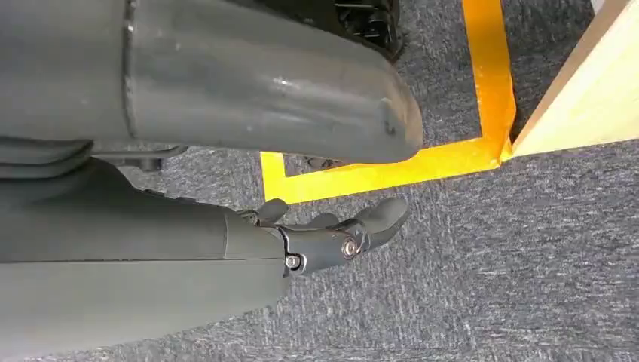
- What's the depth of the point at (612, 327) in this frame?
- Maybe 18.9 in.
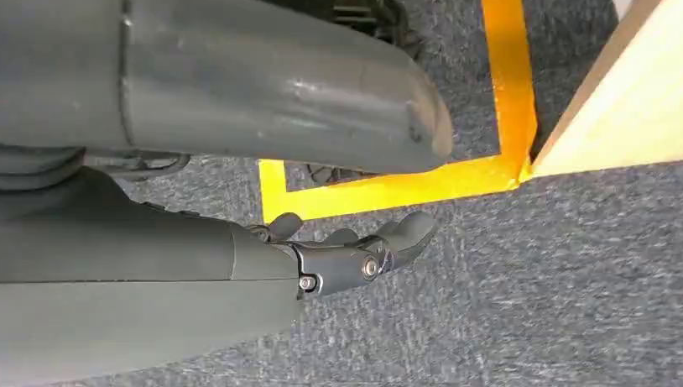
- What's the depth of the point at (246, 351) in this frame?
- Maybe 29.0 in.
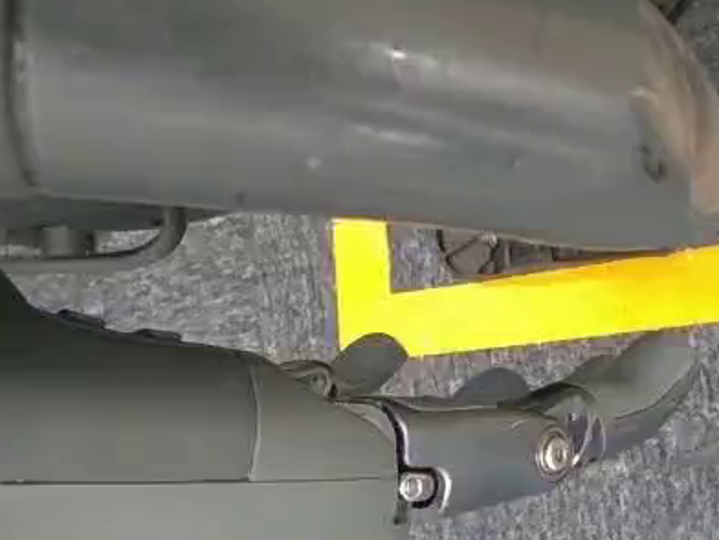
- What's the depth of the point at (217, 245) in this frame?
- Maybe 33.3 in.
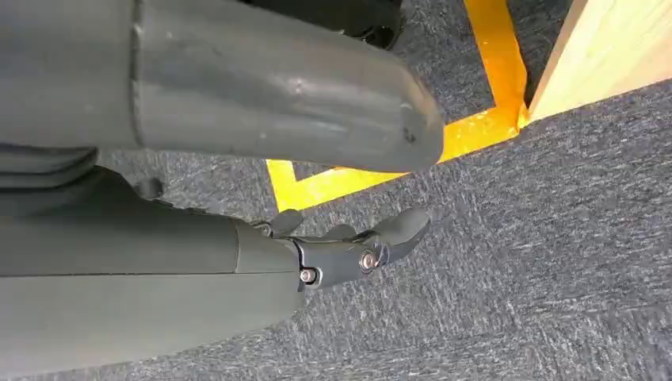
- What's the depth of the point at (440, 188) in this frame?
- Maybe 23.7 in.
